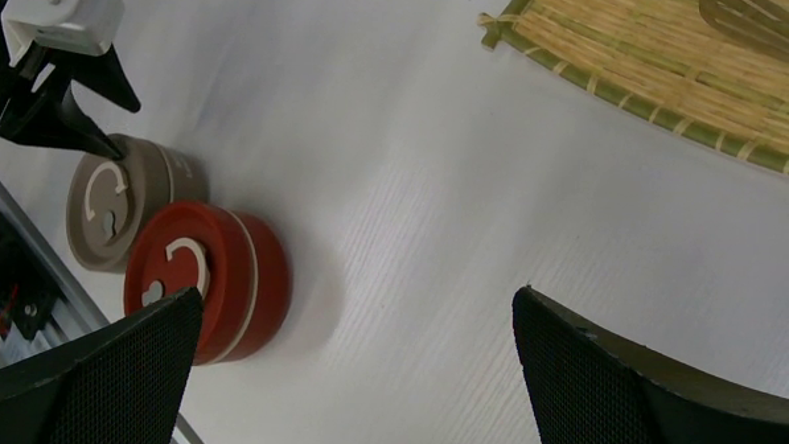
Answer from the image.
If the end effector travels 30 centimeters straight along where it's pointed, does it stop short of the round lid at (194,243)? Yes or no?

no

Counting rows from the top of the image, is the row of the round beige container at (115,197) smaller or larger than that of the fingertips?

smaller

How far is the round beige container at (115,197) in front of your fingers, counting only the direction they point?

20.5 centimeters

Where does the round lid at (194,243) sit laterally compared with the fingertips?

left: 11.2 centimeters

